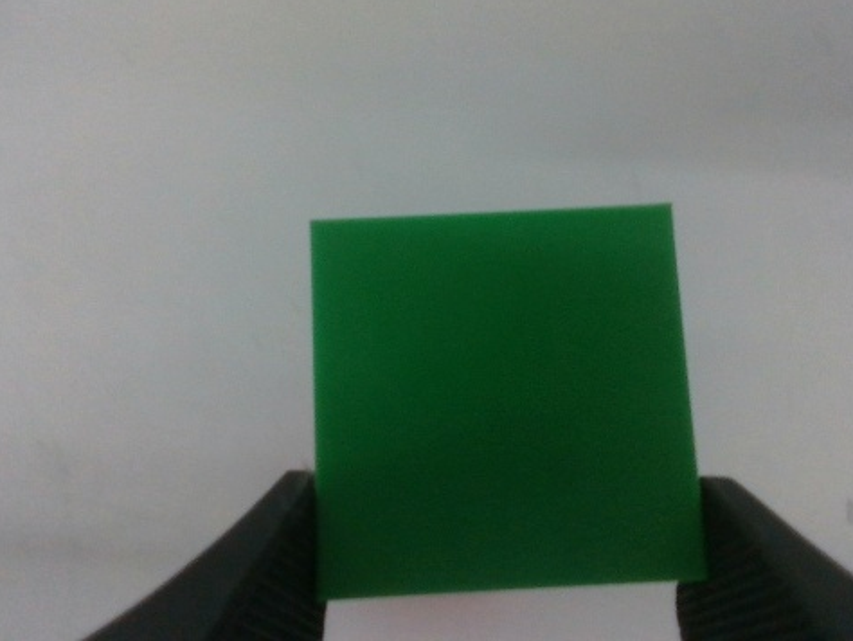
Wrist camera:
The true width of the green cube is 5 cm.
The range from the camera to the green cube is 11 cm.
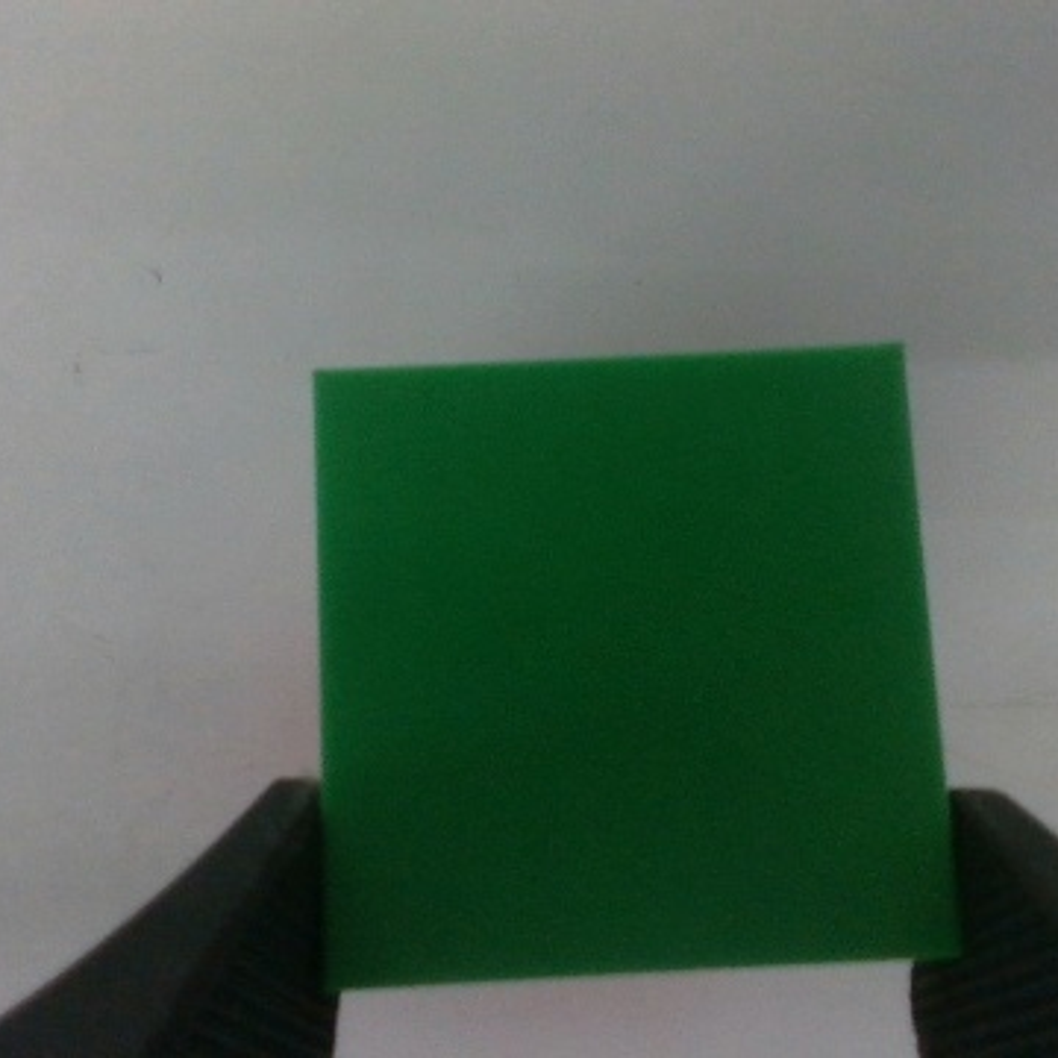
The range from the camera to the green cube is 11 cm.
